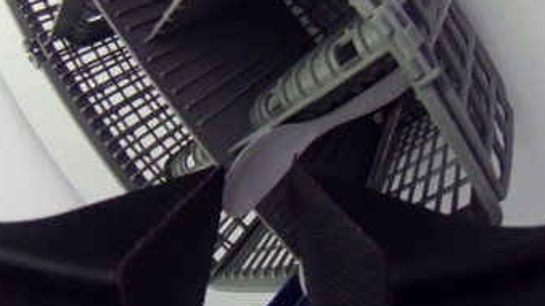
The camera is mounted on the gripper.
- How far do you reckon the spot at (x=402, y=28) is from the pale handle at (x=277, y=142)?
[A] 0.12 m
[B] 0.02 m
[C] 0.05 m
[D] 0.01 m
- C
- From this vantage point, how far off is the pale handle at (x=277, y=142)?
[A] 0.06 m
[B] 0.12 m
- B
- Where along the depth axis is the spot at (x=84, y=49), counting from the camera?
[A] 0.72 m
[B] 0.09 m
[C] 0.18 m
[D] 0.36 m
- C
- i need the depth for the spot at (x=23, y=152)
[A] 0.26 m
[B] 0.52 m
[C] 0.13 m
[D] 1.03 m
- B
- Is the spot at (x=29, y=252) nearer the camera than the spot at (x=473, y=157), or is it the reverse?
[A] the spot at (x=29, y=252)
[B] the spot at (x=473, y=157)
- A
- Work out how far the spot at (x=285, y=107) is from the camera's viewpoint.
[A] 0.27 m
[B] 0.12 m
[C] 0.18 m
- B
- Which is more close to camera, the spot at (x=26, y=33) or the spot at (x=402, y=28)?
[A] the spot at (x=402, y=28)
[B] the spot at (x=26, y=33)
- A
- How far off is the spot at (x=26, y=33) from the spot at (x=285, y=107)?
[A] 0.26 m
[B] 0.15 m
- B
